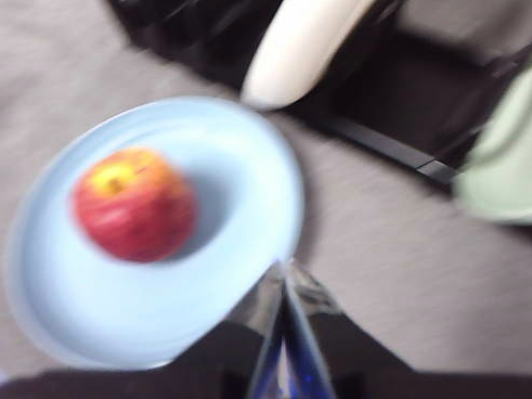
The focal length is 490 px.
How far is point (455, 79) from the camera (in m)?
0.377
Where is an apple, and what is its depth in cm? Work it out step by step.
Position in the image: (134, 202)
Edges: (93, 164), (178, 249)
Apparent size = sqrt((178 - 93)^2 + (249 - 164)^2) = 120 px
Physical size: about 7.6 cm
Depth = focal length * physical size / apparent size = 490 * 7.6 / 120 = 31.0 cm
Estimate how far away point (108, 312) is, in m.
0.324
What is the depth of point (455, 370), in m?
0.280
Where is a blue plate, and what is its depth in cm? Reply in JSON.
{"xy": [222, 195], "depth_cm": 35.9}
